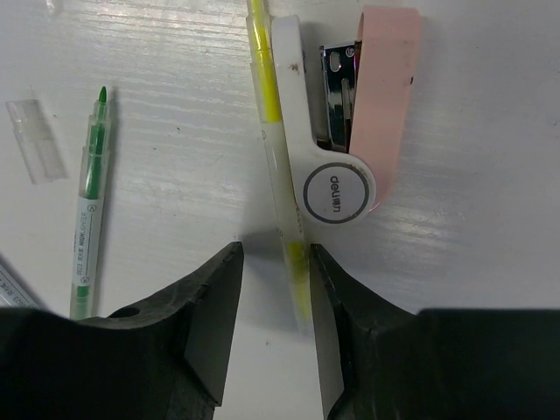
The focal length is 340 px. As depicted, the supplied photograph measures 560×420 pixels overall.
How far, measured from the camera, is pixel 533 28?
10.7 cm

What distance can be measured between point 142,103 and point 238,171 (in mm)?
44

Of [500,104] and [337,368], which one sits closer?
[337,368]

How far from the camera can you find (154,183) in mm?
144

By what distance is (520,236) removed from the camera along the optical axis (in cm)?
13.6

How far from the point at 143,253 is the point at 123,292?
0.092ft

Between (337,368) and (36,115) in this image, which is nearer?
(337,368)

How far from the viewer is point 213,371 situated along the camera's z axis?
3.84 inches

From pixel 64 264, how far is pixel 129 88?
97mm

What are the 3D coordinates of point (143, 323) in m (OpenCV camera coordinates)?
(-0.027, 0.021, 0.063)

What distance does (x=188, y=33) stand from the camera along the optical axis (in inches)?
4.67

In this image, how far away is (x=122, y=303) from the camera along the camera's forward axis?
173mm

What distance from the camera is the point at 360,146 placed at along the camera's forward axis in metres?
0.105

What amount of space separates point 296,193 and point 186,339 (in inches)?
2.18

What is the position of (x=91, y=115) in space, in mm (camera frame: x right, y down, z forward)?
(-76, -36, 132)

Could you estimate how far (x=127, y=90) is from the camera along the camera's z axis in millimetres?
129

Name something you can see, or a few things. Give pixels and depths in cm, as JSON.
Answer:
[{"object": "stapler", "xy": [367, 96], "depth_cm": 10.0}, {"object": "green pen", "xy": [89, 201], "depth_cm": 14.5}]

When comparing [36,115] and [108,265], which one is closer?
[36,115]
